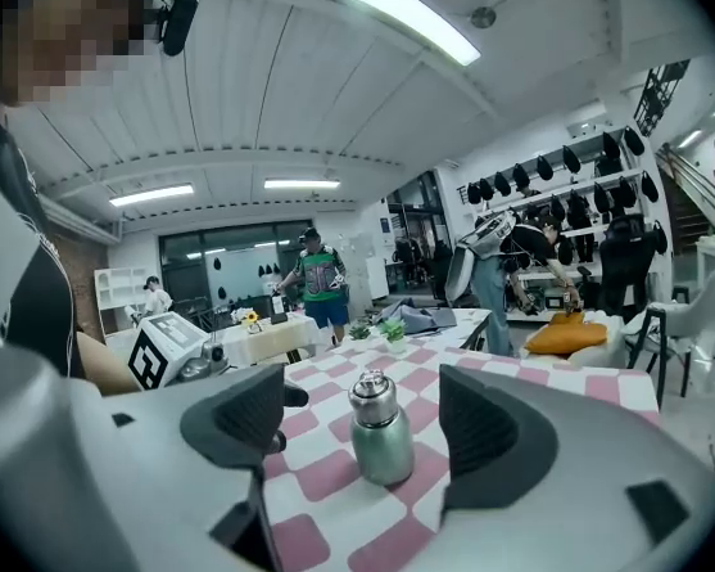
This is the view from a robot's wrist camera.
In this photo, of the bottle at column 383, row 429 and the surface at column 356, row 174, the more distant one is the surface at column 356, row 174.
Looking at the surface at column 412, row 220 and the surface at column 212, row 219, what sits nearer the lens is the surface at column 212, row 219.
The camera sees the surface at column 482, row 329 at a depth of 94 centimeters.
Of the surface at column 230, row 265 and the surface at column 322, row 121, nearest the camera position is the surface at column 322, row 121.
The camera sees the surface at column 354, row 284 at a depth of 432 centimeters.
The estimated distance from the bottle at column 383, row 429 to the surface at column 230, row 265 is 453 centimeters.
